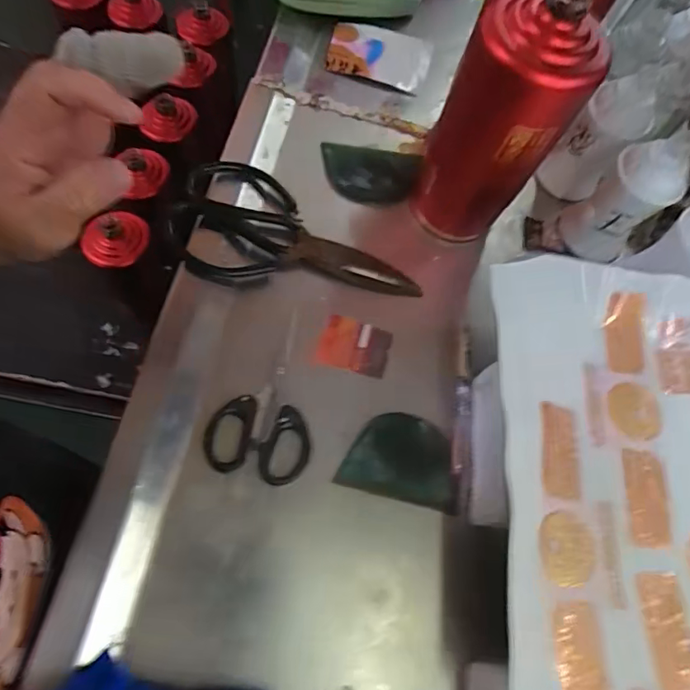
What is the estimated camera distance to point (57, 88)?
231mm

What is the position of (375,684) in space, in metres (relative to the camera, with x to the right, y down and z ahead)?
(0.018, 0.202, 0.307)

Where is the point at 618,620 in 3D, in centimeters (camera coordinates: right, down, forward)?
(15.5, 15.6, 29.1)

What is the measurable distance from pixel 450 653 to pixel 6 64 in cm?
109.6

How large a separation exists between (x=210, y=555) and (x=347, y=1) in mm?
494

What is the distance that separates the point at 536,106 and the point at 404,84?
22.4 centimetres

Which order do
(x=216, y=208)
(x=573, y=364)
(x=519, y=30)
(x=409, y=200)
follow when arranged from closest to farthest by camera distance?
(x=519, y=30) < (x=573, y=364) < (x=216, y=208) < (x=409, y=200)

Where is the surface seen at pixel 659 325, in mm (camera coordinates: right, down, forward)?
(229, -14, 377)

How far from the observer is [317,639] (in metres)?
0.311

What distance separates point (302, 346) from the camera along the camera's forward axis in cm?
37.9

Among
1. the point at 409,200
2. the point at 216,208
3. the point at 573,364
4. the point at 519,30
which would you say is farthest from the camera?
the point at 409,200

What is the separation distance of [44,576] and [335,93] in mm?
450

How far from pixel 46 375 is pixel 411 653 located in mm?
624

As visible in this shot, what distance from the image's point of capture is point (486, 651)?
0.323 meters

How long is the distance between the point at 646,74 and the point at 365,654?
451mm

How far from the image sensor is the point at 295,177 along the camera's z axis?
18.30 inches

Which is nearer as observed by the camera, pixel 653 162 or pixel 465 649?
pixel 465 649

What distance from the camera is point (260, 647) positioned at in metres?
0.304

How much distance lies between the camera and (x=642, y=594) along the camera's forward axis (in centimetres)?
30.0

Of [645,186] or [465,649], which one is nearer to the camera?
[465,649]

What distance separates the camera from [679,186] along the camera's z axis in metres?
0.379

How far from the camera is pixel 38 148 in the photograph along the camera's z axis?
0.249 metres

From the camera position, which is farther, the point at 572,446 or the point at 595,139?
the point at 595,139
